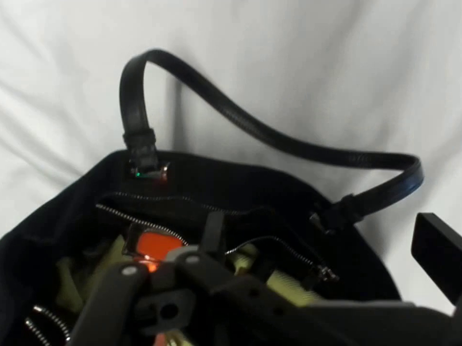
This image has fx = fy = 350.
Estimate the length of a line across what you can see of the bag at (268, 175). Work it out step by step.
Physical span ≈ 27.5 cm
Edge pixels: (41, 206), (412, 156)
Span in pixels = √((412 - 41)² + (206 - 156)²) = 374 px
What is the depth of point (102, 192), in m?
0.22
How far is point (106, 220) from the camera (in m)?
0.26
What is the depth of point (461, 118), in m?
0.31
